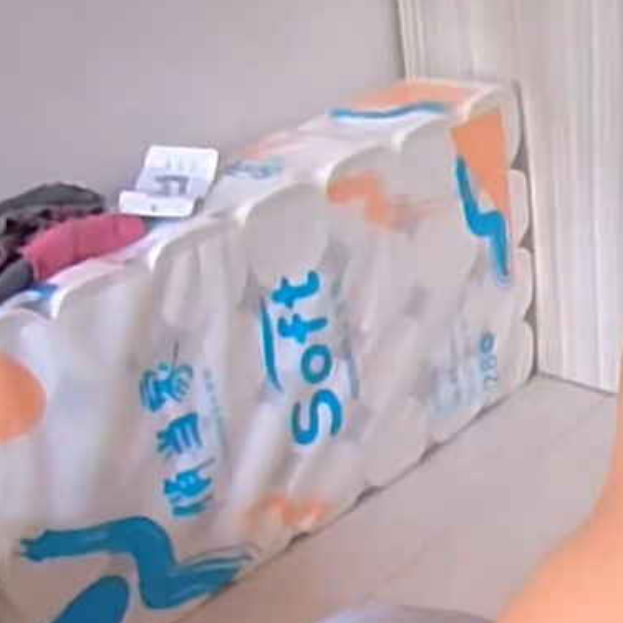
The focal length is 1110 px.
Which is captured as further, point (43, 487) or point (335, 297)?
point (335, 297)

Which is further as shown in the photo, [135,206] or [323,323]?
[323,323]

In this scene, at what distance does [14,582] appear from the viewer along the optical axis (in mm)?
833

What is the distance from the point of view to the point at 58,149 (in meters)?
1.076

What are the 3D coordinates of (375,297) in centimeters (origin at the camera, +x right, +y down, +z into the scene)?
(5.9, -1.1, 103.7)

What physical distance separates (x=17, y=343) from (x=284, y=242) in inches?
9.98

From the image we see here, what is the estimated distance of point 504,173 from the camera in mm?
1122

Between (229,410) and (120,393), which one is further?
(229,410)

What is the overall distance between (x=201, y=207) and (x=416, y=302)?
10.35 inches

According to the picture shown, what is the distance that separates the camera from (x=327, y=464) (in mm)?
1037

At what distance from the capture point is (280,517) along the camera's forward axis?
1010 millimetres

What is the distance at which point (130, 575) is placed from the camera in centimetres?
90.9

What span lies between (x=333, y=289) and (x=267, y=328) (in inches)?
3.06

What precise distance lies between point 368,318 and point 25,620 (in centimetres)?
40.8

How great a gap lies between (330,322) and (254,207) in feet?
0.463

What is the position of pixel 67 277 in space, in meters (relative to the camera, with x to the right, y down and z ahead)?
(-0.184, -0.024, 0.845)

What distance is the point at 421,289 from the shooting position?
42.41 inches

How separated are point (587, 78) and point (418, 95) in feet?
0.565

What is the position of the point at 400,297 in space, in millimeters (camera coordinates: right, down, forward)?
(83, -12, 1059)

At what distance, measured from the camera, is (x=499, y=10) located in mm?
1114

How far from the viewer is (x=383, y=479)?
3.555 ft
